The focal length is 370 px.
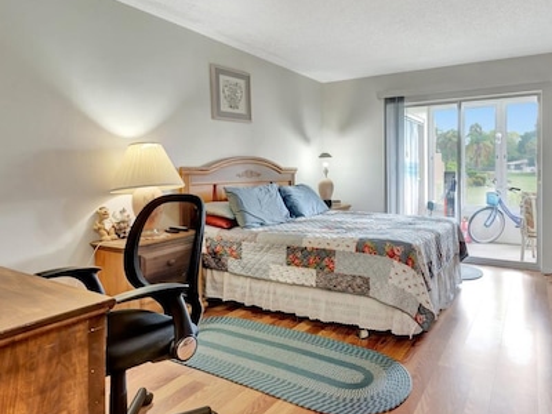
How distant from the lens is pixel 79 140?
9.27 feet

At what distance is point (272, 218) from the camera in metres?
3.55

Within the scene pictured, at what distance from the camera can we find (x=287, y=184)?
4.60m

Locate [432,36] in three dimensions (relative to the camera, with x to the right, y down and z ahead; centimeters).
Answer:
(149, -163, 322)

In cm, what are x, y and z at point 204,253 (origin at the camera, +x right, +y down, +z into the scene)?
(-57, 38, 341)

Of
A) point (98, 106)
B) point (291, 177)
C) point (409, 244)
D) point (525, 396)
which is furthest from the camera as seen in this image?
point (291, 177)

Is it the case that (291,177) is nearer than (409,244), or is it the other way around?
(409,244)

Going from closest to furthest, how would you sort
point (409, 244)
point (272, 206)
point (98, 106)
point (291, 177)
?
point (409, 244) → point (98, 106) → point (272, 206) → point (291, 177)

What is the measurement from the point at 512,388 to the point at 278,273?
1.70m

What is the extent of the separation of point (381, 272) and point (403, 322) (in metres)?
0.35

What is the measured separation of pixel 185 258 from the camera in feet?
5.72

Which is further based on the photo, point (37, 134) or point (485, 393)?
point (37, 134)

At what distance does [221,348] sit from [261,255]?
2.40ft

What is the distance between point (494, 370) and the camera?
2033 mm

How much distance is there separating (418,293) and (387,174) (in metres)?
2.60

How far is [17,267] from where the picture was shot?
2.59 meters

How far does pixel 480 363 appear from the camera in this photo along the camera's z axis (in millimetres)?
2116

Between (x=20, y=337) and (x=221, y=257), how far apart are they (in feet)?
7.56

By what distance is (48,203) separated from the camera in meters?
2.71

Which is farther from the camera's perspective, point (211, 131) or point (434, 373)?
point (211, 131)

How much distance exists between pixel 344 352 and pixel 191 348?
118 centimetres

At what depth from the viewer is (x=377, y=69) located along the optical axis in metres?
4.47

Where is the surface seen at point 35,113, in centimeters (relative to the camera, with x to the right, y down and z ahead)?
(-147, -60, 261)
